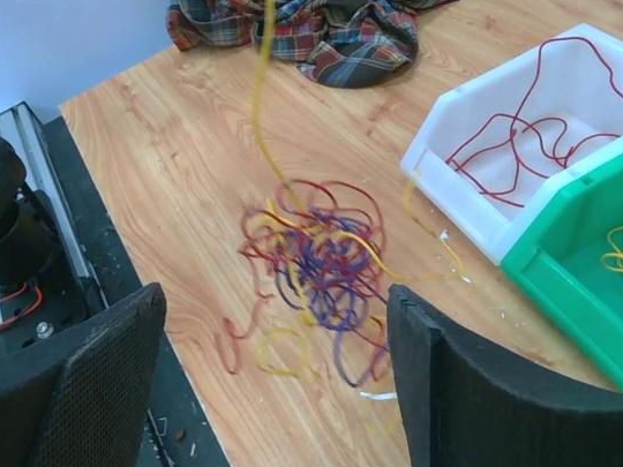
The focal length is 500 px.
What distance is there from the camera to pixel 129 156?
545 mm

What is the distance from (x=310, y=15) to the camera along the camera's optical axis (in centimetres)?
56.1

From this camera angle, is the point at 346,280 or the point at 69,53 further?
the point at 69,53

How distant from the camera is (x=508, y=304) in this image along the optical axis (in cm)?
35.5

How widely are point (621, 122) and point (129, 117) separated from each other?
1.663ft

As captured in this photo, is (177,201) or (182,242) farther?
(177,201)

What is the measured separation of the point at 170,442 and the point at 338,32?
44.6 centimetres

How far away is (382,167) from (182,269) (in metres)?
0.20

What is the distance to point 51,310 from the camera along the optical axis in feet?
1.37

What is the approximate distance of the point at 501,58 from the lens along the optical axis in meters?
0.52

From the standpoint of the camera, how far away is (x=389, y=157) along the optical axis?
18.31 inches

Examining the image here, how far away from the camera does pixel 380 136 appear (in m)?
0.48

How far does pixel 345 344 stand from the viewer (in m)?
0.36

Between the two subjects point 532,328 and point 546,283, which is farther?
point 532,328

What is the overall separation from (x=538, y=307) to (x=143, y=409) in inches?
11.82

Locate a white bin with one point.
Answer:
[458, 218]

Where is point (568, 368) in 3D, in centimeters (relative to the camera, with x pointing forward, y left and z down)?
(32.1, -16.4, 8.6)

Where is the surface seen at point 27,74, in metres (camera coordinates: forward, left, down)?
(0.641, 0.377, -0.211)
